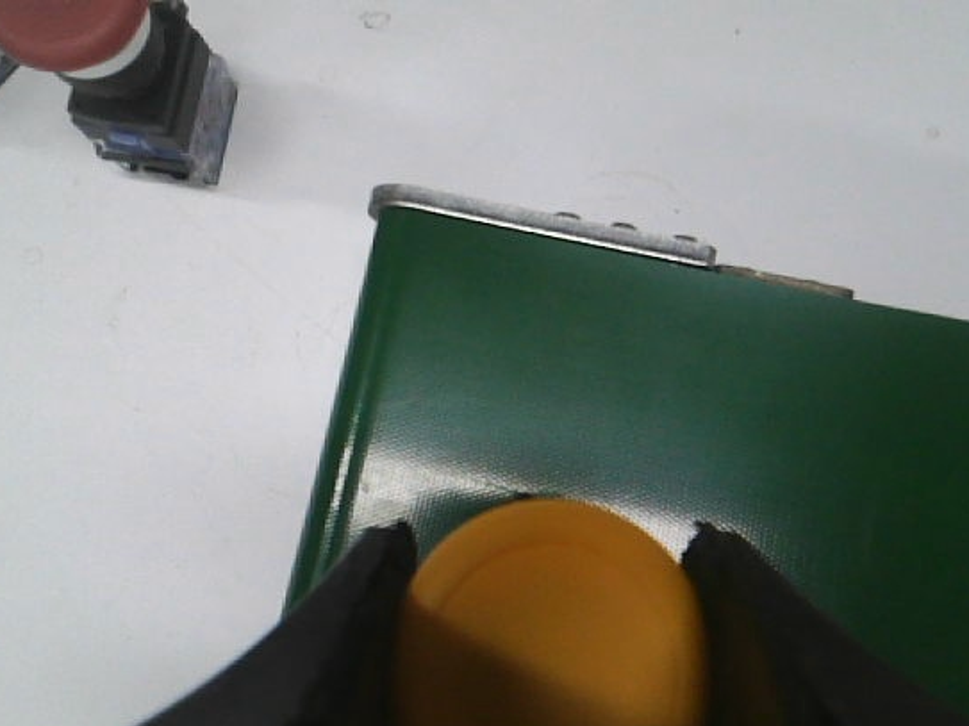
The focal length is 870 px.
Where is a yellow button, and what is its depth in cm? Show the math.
Location: (550, 694)
Edges: (397, 676), (705, 676)
Size in the image = 705 − 397 = 308 px
Actual size ≈ 3.7 cm
Distance from the camera = focal length × actual size ÷ size in the image = 870 × 3.7 ÷ 308 = 10.5 cm
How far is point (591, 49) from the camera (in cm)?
28.4
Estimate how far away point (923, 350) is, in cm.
20.1
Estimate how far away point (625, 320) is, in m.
0.199
